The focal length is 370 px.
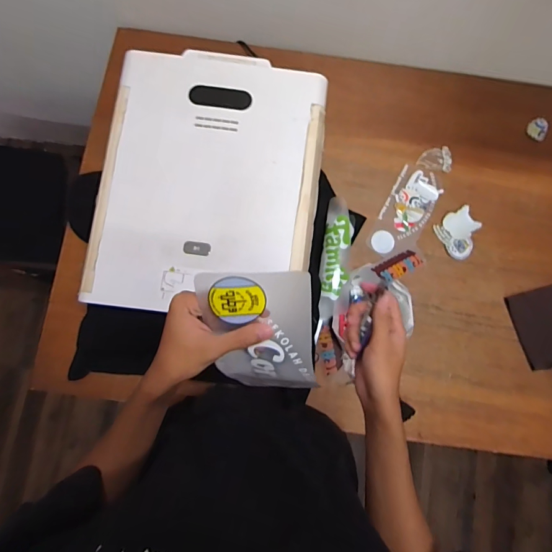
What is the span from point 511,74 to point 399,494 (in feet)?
3.290

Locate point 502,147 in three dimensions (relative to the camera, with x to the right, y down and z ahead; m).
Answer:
(0.556, -0.316, 0.898)

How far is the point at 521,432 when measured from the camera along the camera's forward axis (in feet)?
2.613

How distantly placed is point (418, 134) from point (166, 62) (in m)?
0.599

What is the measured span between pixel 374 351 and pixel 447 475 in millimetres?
1450

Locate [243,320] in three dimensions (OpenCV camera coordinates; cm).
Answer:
(-3.2, 4.3, 35.5)

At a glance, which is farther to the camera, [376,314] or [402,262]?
[402,262]

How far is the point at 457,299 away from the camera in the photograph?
2.754ft

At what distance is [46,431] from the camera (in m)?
1.468

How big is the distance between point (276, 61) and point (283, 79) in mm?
265

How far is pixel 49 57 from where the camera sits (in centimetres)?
155.6

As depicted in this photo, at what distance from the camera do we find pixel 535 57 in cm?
87.7

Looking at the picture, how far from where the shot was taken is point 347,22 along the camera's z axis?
0.916 metres

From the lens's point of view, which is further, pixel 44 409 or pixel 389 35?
pixel 44 409

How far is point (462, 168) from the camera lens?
0.887 meters

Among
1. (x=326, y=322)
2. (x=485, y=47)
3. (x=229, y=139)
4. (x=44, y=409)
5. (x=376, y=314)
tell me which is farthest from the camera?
(x=44, y=409)

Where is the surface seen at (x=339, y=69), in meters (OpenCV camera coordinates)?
(0.167, -0.542, 0.960)

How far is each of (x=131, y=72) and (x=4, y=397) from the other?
148.3cm

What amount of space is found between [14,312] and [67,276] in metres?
1.012

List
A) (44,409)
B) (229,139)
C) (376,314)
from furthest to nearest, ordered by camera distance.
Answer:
1. (44,409)
2. (229,139)
3. (376,314)

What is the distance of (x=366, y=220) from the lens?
862 millimetres

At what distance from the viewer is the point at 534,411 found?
0.806 meters

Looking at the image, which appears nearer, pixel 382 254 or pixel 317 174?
pixel 317 174
